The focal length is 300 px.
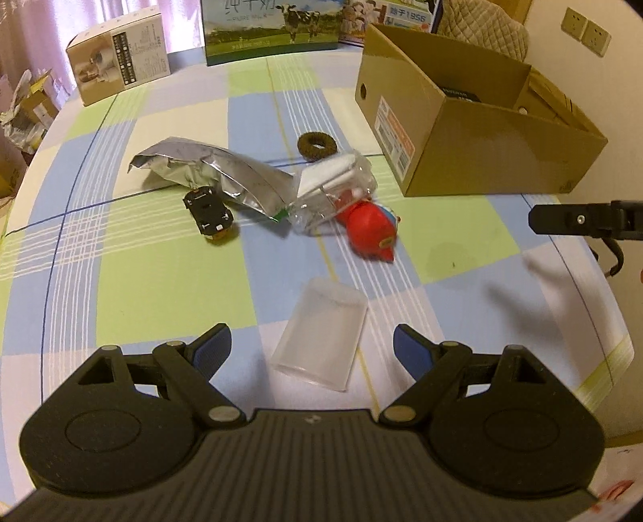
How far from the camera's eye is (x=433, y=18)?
43.7 cm

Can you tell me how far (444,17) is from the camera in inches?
19.96

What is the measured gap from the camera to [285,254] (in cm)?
26.4

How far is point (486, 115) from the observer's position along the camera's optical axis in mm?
218

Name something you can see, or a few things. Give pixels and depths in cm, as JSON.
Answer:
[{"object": "small black toy car", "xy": [208, 213], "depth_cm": 25.9}, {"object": "crumpled silver foil bag", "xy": [225, 173], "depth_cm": 24.4}, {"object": "red round toy", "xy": [368, 231], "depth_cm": 23.7}, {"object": "open brown cardboard box", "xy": [474, 133], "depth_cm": 23.6}, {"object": "frosted plastic sleeve", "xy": [322, 341], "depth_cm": 22.5}]

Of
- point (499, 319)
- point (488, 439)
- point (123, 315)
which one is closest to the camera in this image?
point (488, 439)

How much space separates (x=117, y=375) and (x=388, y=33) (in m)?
0.45

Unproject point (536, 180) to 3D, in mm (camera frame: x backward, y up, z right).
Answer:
(-314, 103, 300)

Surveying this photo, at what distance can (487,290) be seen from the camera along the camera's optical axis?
258 mm

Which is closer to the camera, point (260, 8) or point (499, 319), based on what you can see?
point (499, 319)

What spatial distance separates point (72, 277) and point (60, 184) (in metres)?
0.17

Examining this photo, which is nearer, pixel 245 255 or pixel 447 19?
pixel 245 255

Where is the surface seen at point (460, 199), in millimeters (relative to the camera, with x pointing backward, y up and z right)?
(-319, 68, 172)

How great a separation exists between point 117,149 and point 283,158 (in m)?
0.24

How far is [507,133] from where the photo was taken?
0.24 metres

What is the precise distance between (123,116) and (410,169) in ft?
1.41

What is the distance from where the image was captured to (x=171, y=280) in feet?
0.79

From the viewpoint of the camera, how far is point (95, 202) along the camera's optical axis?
28.1 centimetres
